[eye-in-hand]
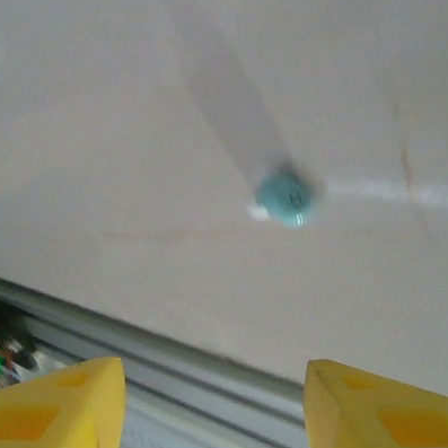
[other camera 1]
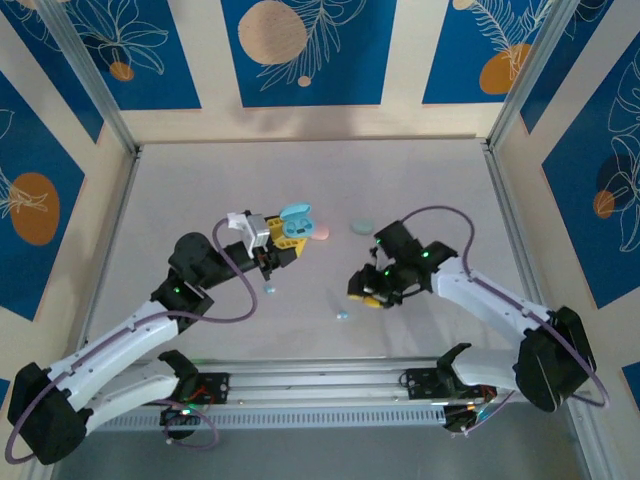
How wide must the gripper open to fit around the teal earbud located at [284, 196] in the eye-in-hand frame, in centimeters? 2.2 cm
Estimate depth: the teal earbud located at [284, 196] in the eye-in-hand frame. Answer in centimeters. 16.7 cm
